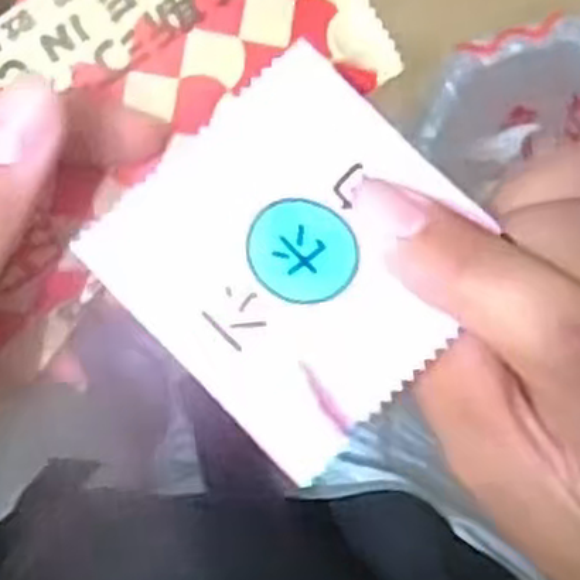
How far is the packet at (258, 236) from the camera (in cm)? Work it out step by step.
Endpoints: (177, 140), (414, 377)
Actual size ~ 6.6 cm
Size in the image = sqrt((414 - 177)**2 + (377 - 140)**2) = 335 px
Focal length ~ 1050 px
Distance from the camera = focal length * actual size / size in the image = 1050 * 6.6 / 335 = 20.7 cm
